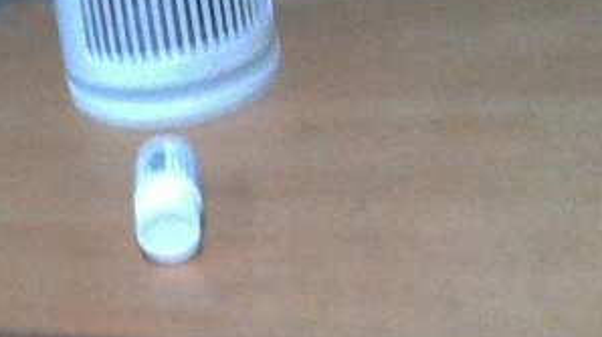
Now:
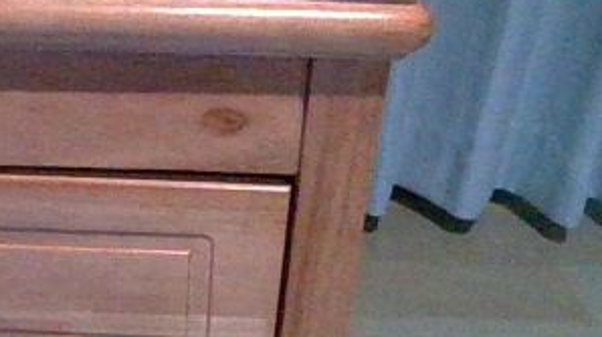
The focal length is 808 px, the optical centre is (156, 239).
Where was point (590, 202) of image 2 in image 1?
out of view
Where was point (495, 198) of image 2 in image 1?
out of view
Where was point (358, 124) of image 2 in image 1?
out of view
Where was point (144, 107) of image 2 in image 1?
out of view
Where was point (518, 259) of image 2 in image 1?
out of view
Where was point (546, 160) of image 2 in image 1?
out of view
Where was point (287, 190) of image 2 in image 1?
out of view
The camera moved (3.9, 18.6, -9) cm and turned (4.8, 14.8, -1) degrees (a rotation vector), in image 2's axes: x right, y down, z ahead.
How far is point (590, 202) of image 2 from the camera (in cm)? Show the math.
Same point in image 1: out of view, so can't triangulate
Depth ≈ 123.9 cm
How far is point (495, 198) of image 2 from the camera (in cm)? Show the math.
Same point in image 1: out of view, so can't triangulate
Depth ≈ 125.8 cm
